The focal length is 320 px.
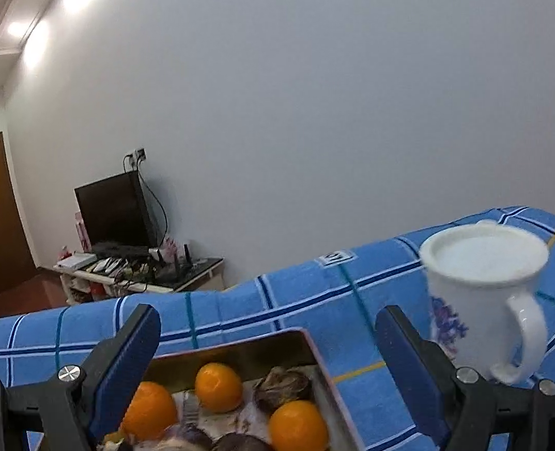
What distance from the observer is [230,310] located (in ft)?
0.926

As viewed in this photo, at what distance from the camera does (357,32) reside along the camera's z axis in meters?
0.964

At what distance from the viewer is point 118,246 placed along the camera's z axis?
1.820 m

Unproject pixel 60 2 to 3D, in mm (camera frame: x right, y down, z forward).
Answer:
(-1856, -1939, 1737)

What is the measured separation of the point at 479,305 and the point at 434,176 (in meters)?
0.972

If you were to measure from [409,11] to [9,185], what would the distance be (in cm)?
457.6

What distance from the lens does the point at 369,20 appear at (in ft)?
3.043

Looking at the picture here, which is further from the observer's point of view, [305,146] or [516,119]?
[305,146]

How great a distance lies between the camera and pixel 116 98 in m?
1.663

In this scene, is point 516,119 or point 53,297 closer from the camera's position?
point 516,119

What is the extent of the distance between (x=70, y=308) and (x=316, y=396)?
28.0 centimetres

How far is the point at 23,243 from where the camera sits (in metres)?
3.229

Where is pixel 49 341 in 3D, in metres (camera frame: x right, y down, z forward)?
(-0.242, 0.126, 0.259)

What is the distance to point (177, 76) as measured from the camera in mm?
1399

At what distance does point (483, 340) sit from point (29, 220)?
4418 millimetres

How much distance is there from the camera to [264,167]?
1327 mm

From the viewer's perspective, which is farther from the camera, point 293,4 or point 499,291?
point 293,4

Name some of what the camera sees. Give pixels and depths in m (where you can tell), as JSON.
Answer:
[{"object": "rectangular pink metal tin", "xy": [345, 409]}, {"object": "white ceramic mug", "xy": [479, 306], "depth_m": 0.162}]
